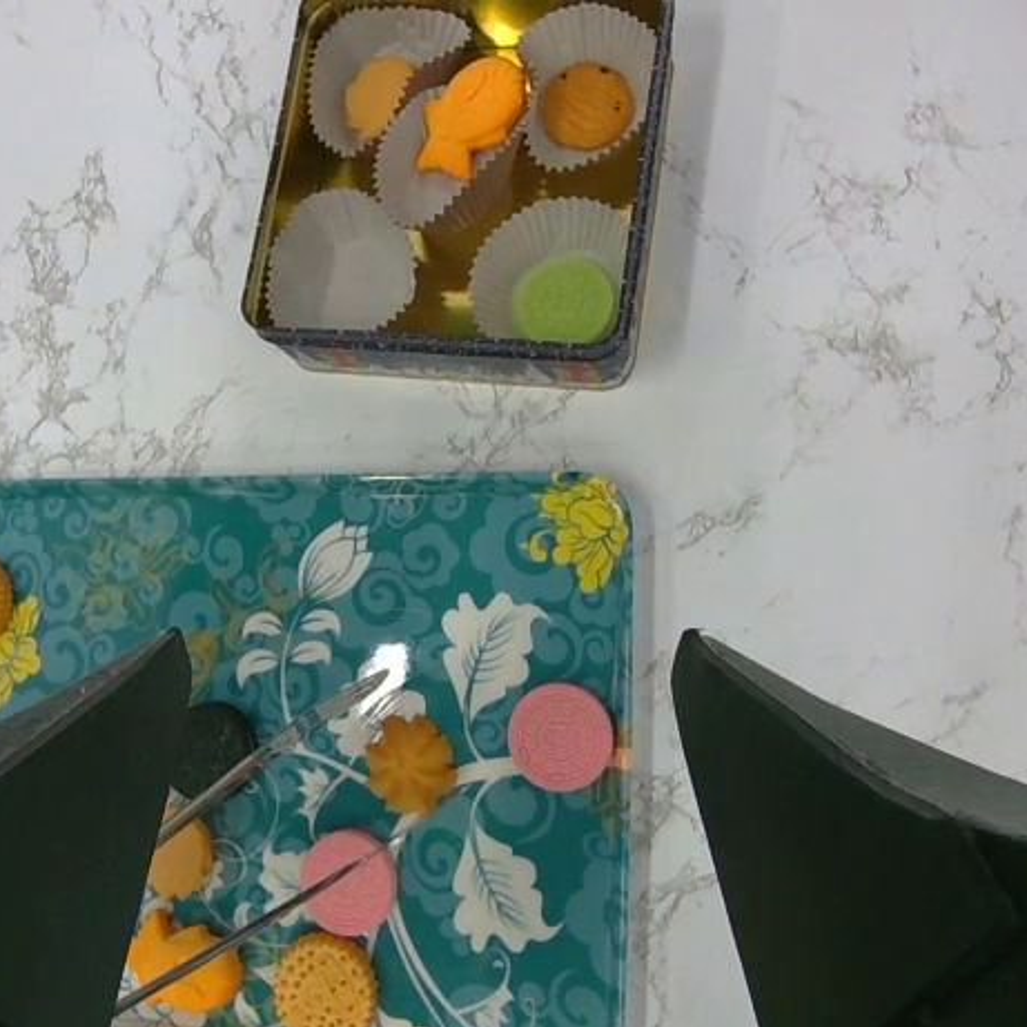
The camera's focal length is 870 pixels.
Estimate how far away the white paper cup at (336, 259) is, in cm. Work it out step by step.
Real size ≈ 6.8 cm
Edges: (270, 259), (413, 259)
Apparent size = 413 − 270 = 143 px
Distance = focal length × real size ÷ apparent size = 870 × 6.8 ÷ 143 = 41.4 cm
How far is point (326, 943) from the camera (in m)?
0.376
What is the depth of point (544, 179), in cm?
39.2
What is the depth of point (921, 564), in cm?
34.5
